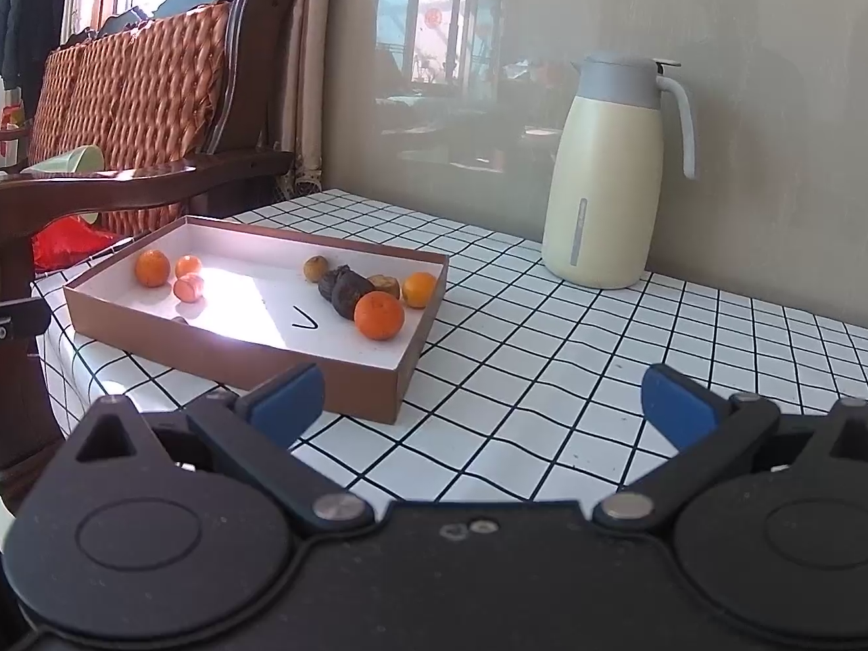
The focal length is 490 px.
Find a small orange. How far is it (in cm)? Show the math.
Location: (378, 313)
Edges: (361, 298), (396, 334)
Size in the image = √((396 - 361)² + (334 - 298)²) = 50 px
True size ≈ 4.4 cm
Distance = focal length · true size / size in the image = 490 · 4.4 / 50 = 43.1 cm
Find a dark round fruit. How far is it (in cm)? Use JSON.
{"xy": [352, 286], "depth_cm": 44.1}
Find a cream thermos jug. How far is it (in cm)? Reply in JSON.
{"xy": [604, 191], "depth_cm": 53.6}
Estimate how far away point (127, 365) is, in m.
0.317
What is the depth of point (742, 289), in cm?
61.7
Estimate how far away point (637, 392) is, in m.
0.388
